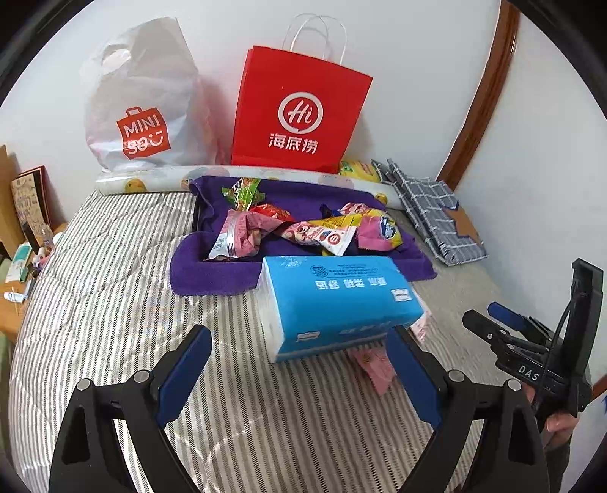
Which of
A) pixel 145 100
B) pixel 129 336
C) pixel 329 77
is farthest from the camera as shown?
pixel 329 77

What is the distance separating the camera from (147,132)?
28.4 centimetres

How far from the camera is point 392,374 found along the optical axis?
189 millimetres

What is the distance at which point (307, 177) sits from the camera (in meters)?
0.416

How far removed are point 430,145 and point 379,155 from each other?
197 millimetres

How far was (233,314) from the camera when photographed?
0.748 ft

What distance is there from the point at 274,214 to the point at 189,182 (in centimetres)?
17.2

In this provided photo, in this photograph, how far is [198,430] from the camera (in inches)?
5.42

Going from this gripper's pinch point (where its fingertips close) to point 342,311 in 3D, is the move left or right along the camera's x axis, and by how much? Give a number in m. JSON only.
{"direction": "right", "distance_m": 0.036}

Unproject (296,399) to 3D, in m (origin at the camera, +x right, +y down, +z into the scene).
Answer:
(-0.003, 0.118, 0.180)

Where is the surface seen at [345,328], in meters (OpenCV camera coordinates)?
(0.037, 0.054, 0.185)

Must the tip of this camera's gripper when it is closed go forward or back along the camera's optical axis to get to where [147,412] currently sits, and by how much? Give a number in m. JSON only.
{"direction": "back", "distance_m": 0.082}

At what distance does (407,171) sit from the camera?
2.136 ft

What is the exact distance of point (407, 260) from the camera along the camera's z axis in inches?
12.24

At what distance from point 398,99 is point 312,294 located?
58.9 centimetres

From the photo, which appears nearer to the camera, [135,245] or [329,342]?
[329,342]

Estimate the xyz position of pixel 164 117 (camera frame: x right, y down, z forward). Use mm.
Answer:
(-218, -235, 272)

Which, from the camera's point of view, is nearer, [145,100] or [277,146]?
[145,100]

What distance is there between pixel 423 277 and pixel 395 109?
0.459m

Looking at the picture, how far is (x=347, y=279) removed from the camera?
0.216 metres

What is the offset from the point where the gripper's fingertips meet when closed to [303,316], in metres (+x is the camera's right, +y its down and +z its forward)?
(0.003, 0.006, 0.048)

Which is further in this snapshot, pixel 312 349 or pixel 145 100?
pixel 145 100

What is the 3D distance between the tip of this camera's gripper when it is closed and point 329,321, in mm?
57

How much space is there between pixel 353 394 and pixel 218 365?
0.422 feet

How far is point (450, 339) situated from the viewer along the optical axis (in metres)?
0.272

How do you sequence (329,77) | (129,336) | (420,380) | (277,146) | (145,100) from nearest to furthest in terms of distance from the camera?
1. (420,380)
2. (129,336)
3. (145,100)
4. (329,77)
5. (277,146)

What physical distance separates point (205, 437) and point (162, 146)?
409 millimetres
